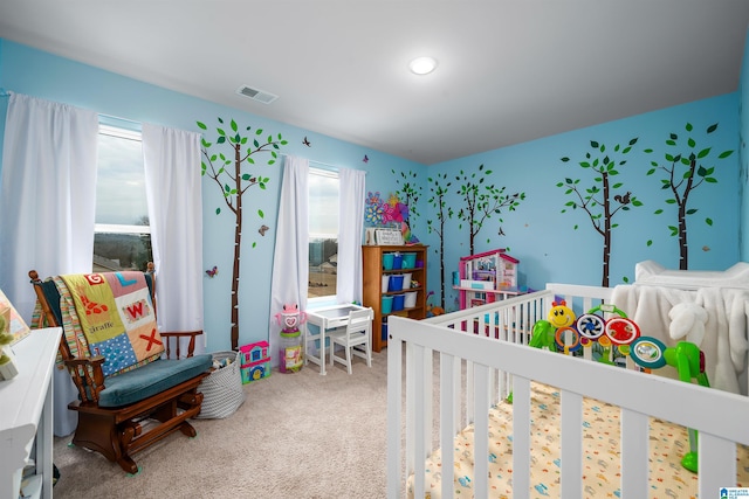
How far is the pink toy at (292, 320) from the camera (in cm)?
286.9
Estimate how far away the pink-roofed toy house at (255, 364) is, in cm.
265.2
